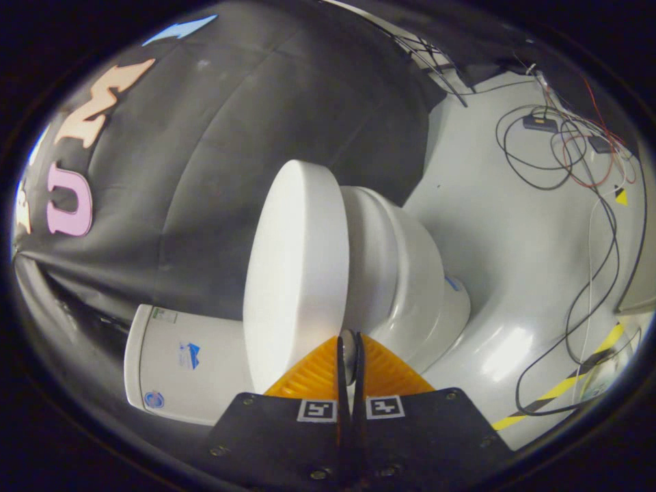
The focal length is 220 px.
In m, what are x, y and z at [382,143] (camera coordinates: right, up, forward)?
(0.156, 0.355, 0.596)

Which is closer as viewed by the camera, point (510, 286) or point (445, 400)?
point (445, 400)

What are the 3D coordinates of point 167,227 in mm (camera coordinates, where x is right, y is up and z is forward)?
(-503, 72, 565)

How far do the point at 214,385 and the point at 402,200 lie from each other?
80.3 cm

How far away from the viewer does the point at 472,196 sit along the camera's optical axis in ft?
1.617

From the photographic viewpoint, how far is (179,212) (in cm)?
55.3

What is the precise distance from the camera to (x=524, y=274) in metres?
0.316

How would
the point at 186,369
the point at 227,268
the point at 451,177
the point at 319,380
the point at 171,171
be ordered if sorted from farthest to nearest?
the point at 227,268
the point at 451,177
the point at 171,171
the point at 186,369
the point at 319,380

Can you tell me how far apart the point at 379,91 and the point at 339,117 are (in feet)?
0.563

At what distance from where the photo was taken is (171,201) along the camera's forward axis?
52.5 centimetres

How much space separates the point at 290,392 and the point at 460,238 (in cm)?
55.8

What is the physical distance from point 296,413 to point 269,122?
61.8 centimetres

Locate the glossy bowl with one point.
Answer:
(404,273)

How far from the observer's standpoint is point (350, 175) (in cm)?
63.2

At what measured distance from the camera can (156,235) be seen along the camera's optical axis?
56.5 cm

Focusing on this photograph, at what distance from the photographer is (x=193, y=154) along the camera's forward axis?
47.1cm

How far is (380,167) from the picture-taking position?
0.639 meters

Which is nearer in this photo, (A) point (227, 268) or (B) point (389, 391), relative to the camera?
(B) point (389, 391)
